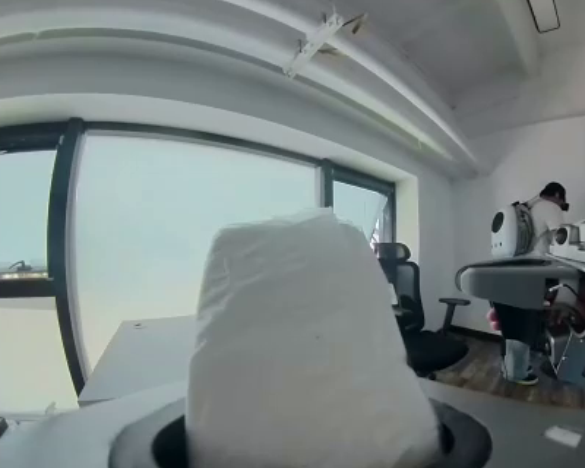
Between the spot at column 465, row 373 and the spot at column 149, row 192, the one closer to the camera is the spot at column 149, row 192.
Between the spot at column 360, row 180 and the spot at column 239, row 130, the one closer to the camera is the spot at column 239, row 130.
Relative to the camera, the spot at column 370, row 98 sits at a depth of one hundred twenty-seven centimetres.
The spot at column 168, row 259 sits one hundred twenty-three centimetres from the camera.
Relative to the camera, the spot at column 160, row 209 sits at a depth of one hundred twenty-three centimetres.
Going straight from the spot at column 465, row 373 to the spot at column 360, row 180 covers two hundred six centimetres.
